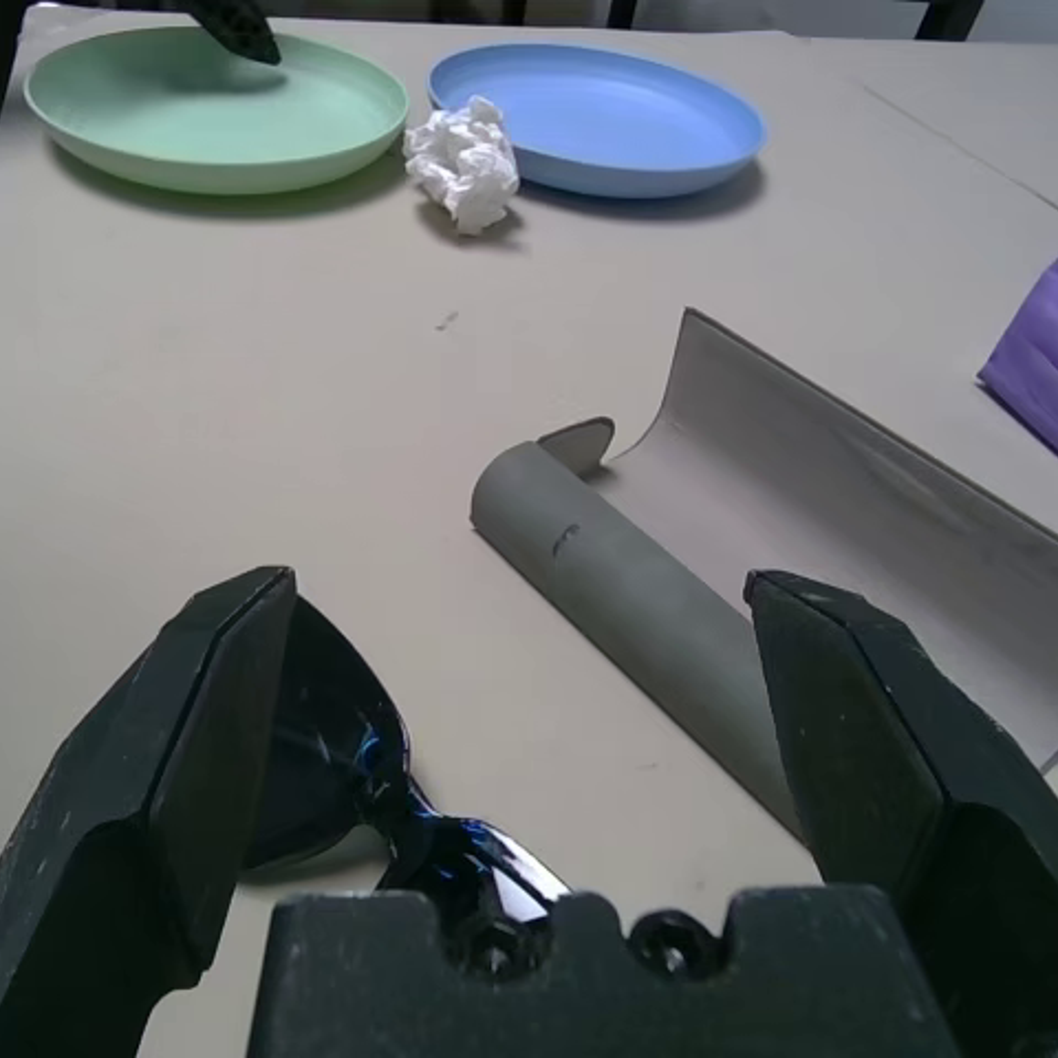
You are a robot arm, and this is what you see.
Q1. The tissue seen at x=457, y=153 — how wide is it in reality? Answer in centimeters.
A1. About 4.2cm

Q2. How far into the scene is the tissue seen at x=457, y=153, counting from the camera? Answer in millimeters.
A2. About 394mm

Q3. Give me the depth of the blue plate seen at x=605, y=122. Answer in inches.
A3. About 20.0in

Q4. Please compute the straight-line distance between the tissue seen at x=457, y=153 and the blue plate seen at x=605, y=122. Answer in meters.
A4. About 0.160m

